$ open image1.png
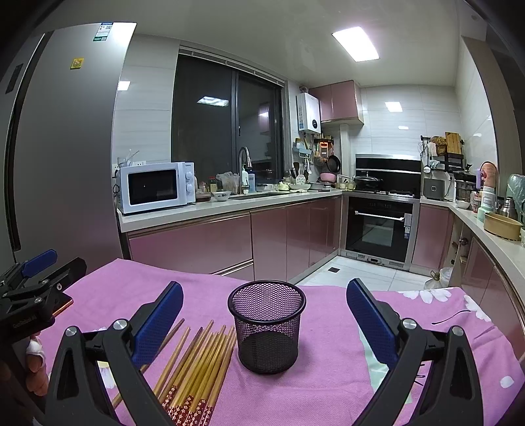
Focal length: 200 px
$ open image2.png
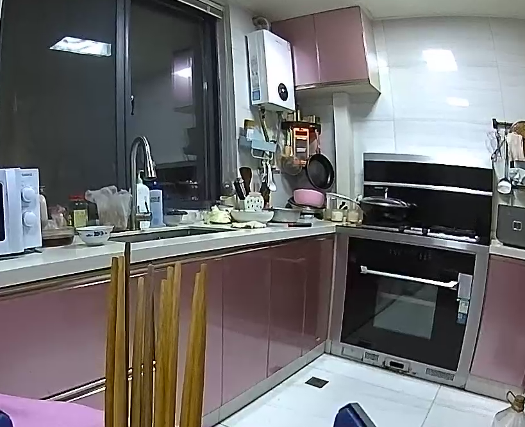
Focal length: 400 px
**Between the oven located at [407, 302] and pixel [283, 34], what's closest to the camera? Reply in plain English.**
Looks like the oven located at [407, 302].

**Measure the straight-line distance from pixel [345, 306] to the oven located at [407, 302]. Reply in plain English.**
I'd say 1.3 ft.

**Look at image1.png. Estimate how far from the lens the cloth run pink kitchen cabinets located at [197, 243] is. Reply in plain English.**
3.2 ft or so.

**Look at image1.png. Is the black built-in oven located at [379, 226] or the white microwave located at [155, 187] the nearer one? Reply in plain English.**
Should be the white microwave.

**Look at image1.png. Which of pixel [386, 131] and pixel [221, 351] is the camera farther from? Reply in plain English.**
It's pixel [386, 131].

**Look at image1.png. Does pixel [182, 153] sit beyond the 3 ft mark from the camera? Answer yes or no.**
Yes.

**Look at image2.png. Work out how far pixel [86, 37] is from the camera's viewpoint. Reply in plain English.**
5.3 ft.

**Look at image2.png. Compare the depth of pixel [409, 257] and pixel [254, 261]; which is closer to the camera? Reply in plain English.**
Pixel [254, 261] is closer.

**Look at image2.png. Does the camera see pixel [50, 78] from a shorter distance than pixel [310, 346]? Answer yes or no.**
Yes.

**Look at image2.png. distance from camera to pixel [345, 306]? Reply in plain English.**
I'd estimate 7.5 ft.

